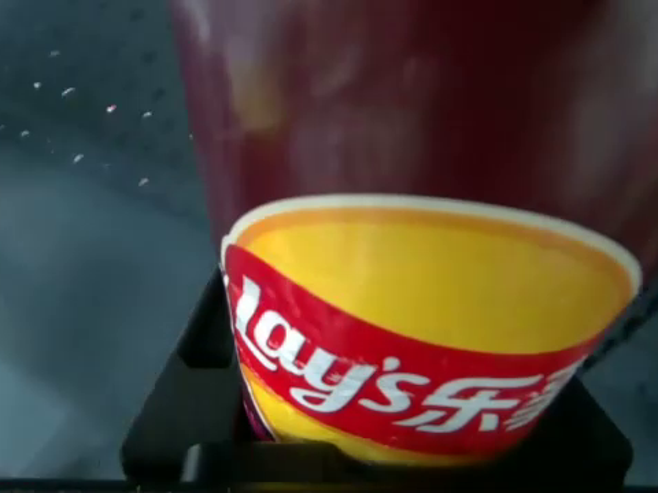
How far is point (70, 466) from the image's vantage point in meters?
0.258

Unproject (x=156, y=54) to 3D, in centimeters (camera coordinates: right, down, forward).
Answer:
(-10.5, -11.7, 26.7)

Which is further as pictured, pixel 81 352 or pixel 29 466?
pixel 81 352

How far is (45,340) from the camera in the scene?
31.4 centimetres

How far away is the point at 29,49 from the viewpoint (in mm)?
318

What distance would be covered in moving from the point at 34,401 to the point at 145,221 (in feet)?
0.545

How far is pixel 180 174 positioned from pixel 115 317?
4.63 inches

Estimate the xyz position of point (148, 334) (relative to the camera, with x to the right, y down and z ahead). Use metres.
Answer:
(-0.130, 0.064, 0.317)

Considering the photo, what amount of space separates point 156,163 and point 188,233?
0.215 feet

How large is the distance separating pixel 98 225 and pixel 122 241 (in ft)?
0.113

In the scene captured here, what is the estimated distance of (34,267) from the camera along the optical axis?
35.9 cm

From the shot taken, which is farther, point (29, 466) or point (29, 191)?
point (29, 191)

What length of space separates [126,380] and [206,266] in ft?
0.340

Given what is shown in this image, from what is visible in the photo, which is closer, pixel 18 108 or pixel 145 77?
pixel 145 77

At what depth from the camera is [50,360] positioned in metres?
0.302

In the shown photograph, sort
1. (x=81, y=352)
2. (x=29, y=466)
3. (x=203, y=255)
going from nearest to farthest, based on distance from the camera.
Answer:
(x=29, y=466), (x=81, y=352), (x=203, y=255)

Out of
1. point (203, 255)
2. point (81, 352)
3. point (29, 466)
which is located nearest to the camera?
point (29, 466)

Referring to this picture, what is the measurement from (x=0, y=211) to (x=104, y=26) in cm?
23.8

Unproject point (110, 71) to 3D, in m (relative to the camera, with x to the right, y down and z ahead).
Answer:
(-0.148, -0.118, 0.297)

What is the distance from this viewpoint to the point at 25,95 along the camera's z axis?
36.0cm

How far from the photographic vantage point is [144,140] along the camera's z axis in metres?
0.332

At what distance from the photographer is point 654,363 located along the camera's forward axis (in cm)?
26.2

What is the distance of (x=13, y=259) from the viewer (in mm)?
365
